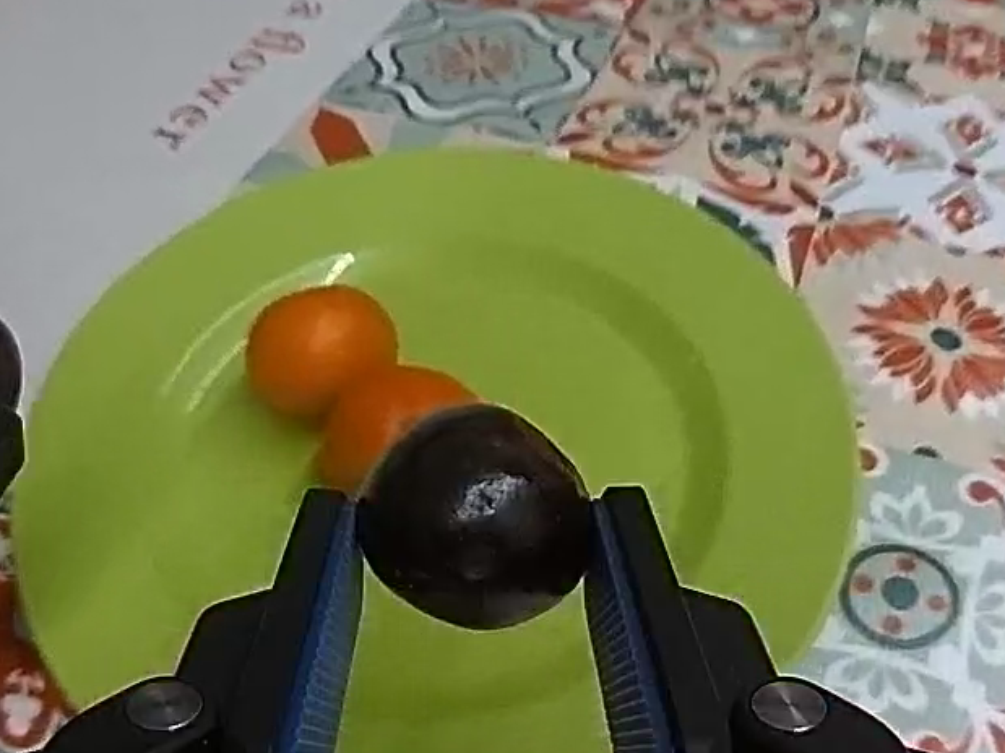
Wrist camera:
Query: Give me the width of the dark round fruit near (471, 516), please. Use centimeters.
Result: Roughly 2.6cm.
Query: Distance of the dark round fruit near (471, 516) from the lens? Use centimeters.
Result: Roughly 10.9cm.
